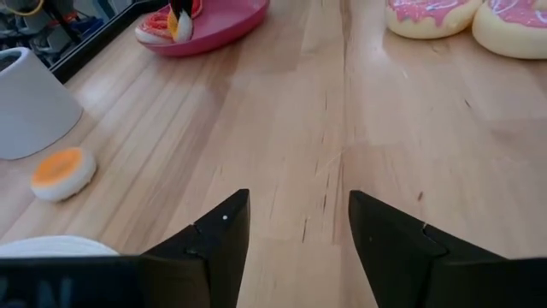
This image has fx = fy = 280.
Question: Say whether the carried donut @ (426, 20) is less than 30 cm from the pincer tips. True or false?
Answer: True

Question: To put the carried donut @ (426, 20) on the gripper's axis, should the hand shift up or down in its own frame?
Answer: Up

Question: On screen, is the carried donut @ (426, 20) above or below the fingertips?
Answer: Above

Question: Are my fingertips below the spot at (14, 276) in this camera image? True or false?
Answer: False

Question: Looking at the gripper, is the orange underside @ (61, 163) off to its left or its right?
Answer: Left

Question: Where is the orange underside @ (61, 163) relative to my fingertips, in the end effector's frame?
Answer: 18.7 cm left, 2.7 cm down, 11.3 cm forward

